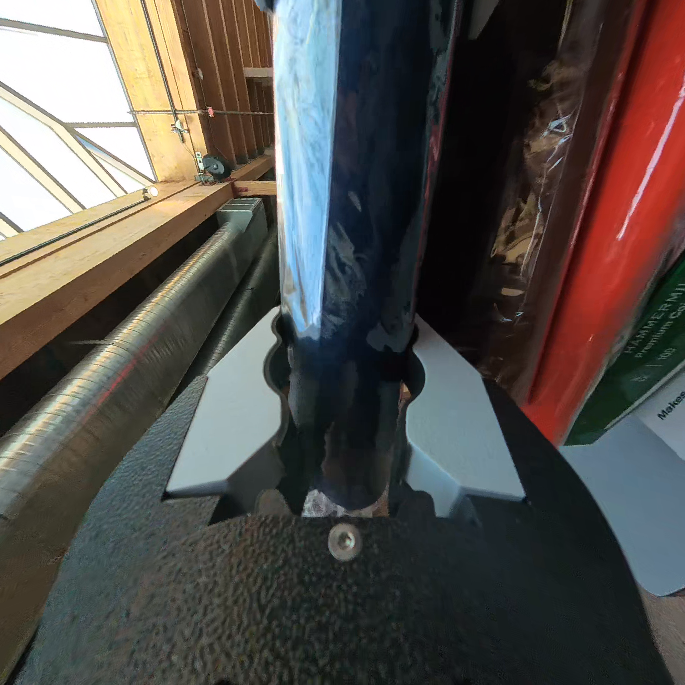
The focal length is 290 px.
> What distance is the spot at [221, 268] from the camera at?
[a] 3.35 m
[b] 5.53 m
a
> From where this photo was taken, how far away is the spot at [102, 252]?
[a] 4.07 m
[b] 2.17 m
b
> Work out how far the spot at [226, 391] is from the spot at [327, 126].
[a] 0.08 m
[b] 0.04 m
a
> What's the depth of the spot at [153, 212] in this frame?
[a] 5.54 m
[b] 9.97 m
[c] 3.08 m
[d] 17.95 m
c
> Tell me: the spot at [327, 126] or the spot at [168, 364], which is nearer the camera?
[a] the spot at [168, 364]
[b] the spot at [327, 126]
b
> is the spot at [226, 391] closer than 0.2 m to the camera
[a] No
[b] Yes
b
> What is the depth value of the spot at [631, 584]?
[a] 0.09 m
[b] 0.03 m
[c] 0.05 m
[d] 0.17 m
c
